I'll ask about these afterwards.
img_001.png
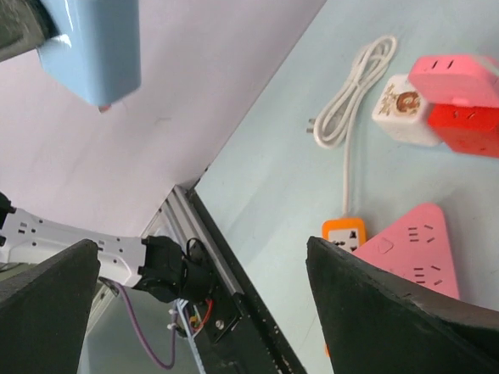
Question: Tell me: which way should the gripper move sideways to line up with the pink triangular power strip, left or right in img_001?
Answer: Right

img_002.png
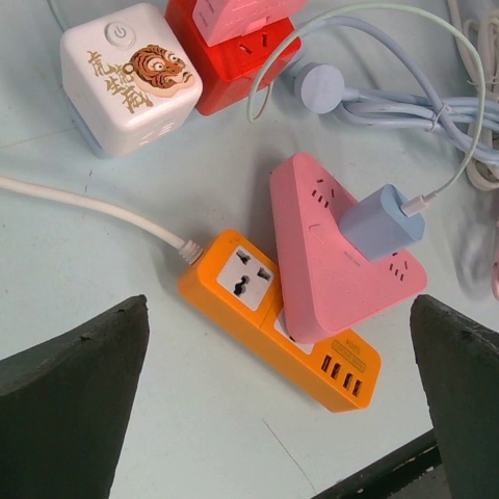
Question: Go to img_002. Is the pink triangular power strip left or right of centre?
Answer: Right

